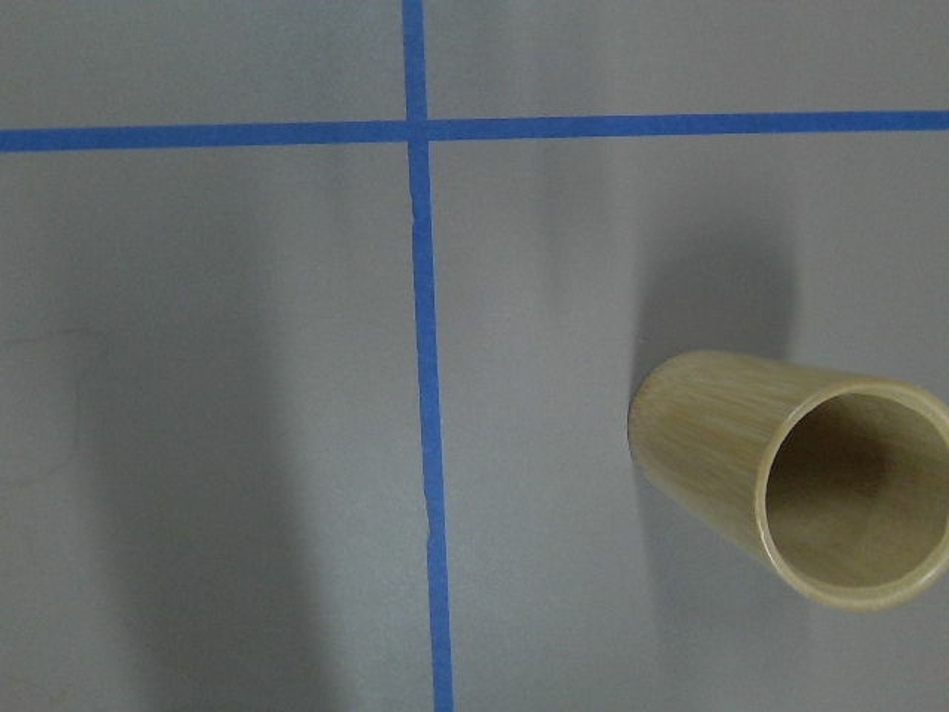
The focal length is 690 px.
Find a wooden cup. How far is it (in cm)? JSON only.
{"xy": [816, 466], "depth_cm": 31.7}
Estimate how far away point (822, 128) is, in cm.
35.1
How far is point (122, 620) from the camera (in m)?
0.340
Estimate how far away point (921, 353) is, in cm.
36.7
